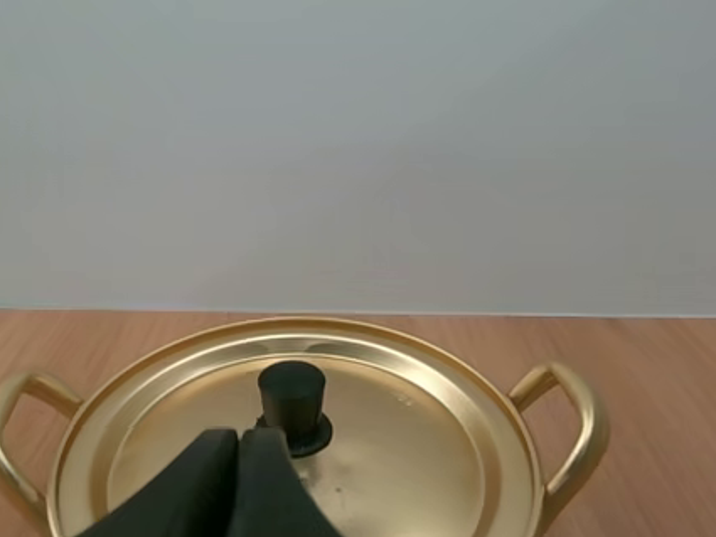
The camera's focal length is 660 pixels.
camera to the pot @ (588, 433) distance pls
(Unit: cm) 21.1cm.
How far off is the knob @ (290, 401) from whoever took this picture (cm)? 21.1cm.
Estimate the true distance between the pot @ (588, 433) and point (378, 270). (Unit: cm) 23.5cm.
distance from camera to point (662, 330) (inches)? 17.3in.
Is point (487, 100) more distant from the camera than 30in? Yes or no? No.
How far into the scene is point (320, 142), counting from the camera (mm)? 386mm.
